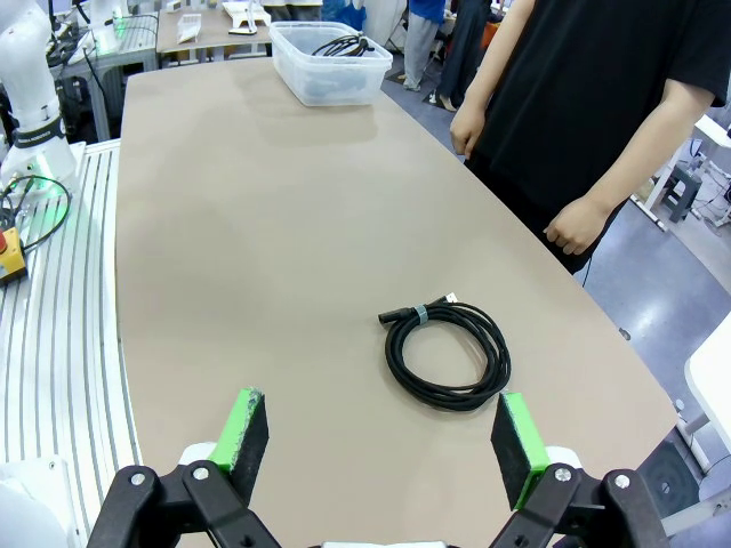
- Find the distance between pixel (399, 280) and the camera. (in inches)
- 20.0 inches
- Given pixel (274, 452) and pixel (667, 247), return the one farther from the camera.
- pixel (667, 247)
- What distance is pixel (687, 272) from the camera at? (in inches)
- 87.3 inches
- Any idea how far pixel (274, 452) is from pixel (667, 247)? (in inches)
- 118.6 inches
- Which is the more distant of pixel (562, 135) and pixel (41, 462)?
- pixel (562, 135)
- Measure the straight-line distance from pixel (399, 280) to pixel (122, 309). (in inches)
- 13.0 inches
